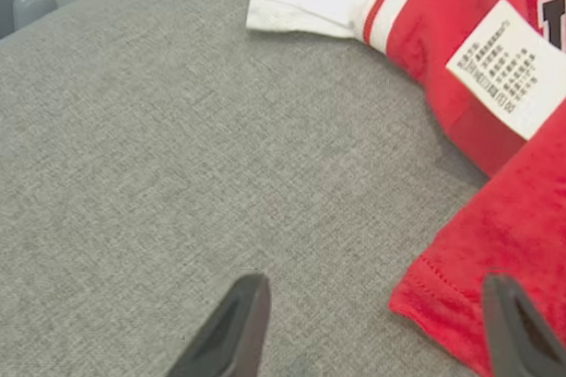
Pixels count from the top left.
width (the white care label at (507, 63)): 3 centimeters
